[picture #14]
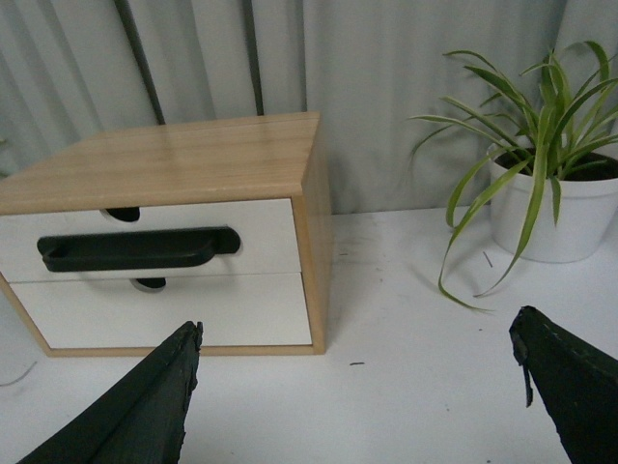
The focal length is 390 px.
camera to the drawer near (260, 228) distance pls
0.345 metres from the camera.
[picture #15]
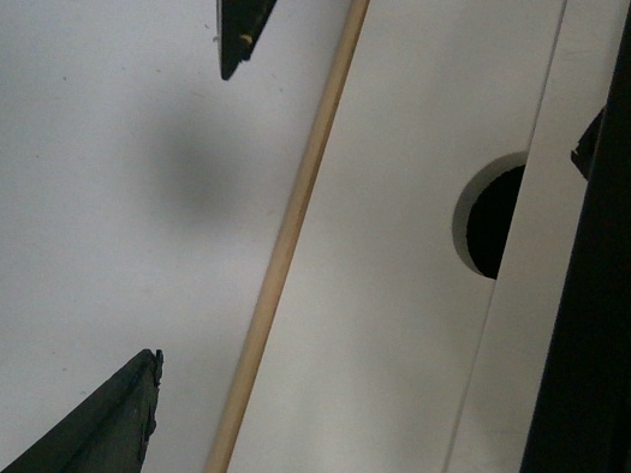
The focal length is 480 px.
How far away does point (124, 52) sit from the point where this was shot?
The camera is 0.186 metres from point (124, 52).
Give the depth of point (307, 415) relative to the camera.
Maybe 0.194 metres.
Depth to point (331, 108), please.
The depth is 0.243 metres.
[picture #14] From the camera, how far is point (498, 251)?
0.571 metres from the camera.
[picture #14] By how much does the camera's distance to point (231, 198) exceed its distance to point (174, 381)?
My estimate is 0.242 metres.
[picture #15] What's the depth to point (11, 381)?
Estimated at 0.167 metres.
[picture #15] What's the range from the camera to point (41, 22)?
It's 0.167 metres away.
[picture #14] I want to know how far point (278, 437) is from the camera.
Looks like 0.356 metres.
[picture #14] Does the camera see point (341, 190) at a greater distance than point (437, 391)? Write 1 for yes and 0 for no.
1
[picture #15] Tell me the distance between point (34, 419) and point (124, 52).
Roughly 0.145 metres in a straight line.
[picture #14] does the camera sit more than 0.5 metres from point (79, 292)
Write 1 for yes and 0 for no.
0
